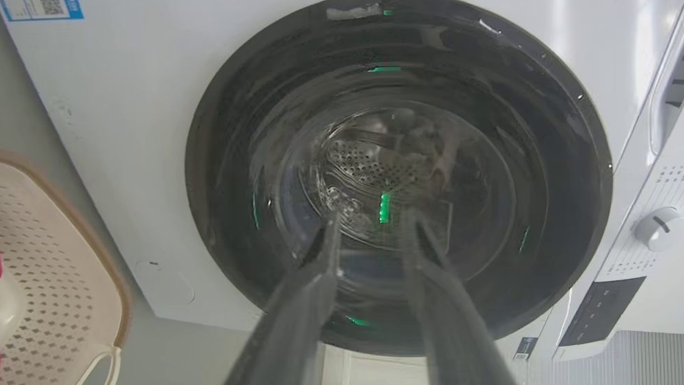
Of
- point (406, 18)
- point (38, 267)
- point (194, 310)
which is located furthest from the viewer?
point (194, 310)

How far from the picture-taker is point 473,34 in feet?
0.963

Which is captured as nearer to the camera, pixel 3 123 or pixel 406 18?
pixel 406 18

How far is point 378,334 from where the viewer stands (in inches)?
20.09

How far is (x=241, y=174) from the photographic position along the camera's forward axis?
1.438 ft

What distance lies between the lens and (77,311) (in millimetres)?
455

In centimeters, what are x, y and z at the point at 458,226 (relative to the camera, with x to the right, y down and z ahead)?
(16.6, 4.9, 46.7)

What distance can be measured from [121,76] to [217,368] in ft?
2.382

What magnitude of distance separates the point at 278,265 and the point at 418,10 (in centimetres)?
37.1

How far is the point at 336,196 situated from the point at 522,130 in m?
0.270

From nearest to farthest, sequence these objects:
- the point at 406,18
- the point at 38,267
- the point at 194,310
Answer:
1. the point at 406,18
2. the point at 38,267
3. the point at 194,310

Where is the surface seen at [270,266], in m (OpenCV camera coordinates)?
(-0.101, 0.107, 0.497)

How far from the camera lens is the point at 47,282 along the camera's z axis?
1.430 ft

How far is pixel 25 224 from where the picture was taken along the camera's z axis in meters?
0.393

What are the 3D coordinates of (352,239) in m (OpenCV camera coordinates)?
(0.018, 0.073, 0.531)

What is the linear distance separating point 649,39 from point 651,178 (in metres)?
0.170

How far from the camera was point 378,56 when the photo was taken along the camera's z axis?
0.330 m

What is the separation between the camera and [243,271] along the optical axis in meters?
0.493

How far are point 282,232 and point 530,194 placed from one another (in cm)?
33.0

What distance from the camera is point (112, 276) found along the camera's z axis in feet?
1.434

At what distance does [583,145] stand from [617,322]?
15.12 inches

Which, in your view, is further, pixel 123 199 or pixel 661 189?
pixel 123 199
